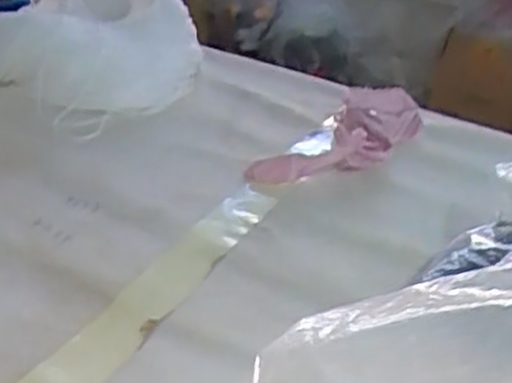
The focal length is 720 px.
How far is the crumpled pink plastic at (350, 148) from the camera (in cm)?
87.0
